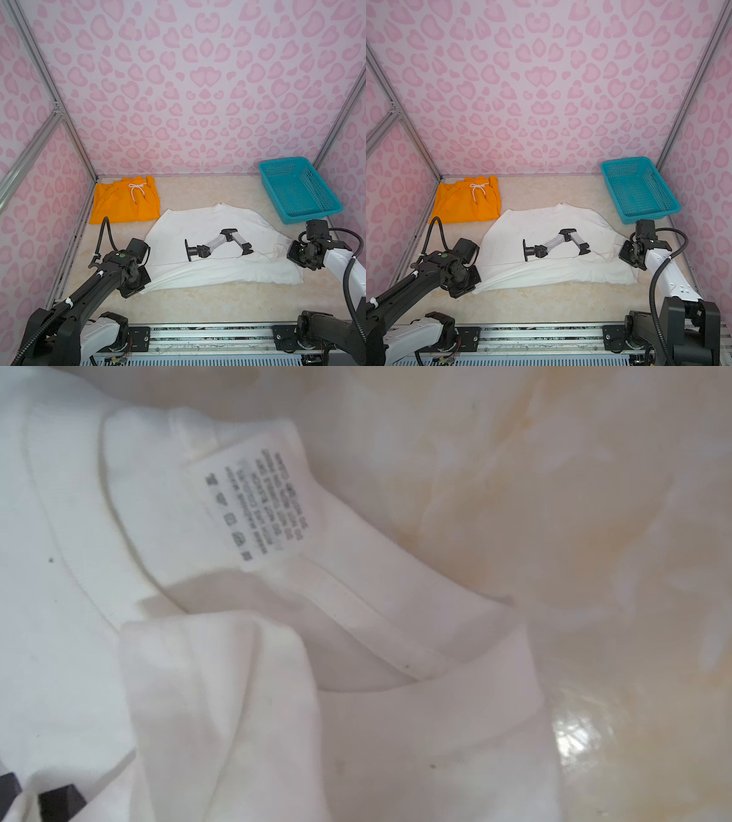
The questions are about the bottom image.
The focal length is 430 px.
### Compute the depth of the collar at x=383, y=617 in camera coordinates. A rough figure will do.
roughly 5 inches

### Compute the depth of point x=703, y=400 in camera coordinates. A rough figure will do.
roughly 5 inches

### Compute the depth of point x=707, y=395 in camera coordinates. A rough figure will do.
roughly 5 inches

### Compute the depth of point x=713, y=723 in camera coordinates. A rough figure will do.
roughly 5 inches

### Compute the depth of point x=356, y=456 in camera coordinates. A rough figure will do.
roughly 5 inches

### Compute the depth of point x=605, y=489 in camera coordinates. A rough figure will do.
roughly 5 inches

